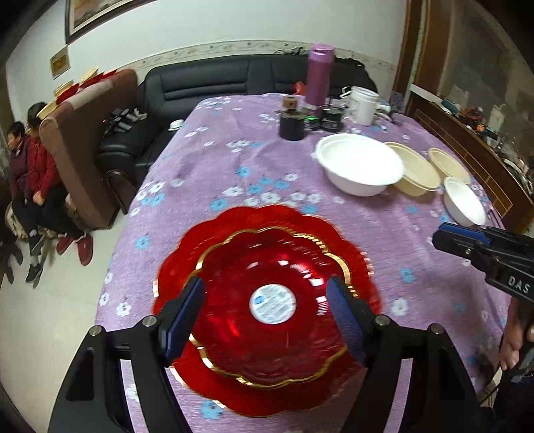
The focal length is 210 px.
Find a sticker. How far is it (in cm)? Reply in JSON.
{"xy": [273, 302], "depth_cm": 20.1}
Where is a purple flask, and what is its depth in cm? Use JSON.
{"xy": [321, 54], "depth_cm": 36.9}
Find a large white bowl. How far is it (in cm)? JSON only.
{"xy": [358, 164], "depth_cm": 35.1}
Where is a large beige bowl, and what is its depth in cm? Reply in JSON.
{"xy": [420, 167], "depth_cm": 35.5}
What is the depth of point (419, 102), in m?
1.002
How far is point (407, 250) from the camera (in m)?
0.250
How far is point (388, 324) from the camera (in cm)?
6.6
